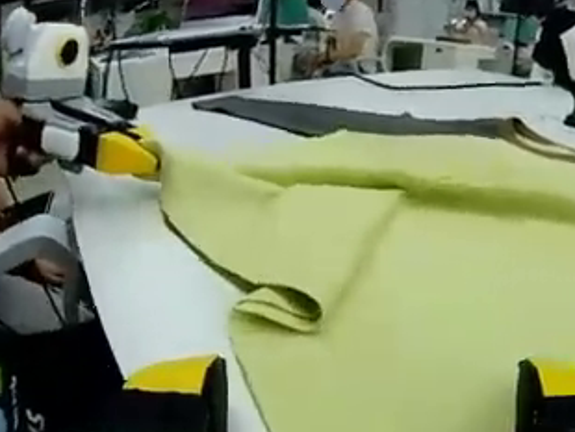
What's the depth of the spot at pixel (462, 399) in this frame? A rough figure will do. Spell it out. eleven centimetres
Please determine how far apart the spot at pixel (512, 25) and the spot at pixel (520, 329) are. A rough figure will do. Spell it out. four hundred twenty-one centimetres
From this vantage point, how far off is the spot at pixel (340, 171)? A rough figure will do. Spell it out. twenty-eight centimetres
At what distance from the camera does the spot at pixel (520, 329) appear? A rough figure will do. Spell it out. fourteen centimetres
The spot at pixel (410, 427) and the spot at pixel (379, 277): which is further from the camera? the spot at pixel (379, 277)
The spot at pixel (368, 86) and the spot at pixel (512, 25): which one is nearer to the camera? the spot at pixel (368, 86)
Could you tell me how far apart the spot at pixel (379, 277) and the spot at pixel (368, 86) really are? A rough figure will do. Spell it out. sixty-two centimetres
how far away is the spot at pixel (410, 427) from the spot at pixel (462, 399)
A rough figure will do. Spell it out. two centimetres
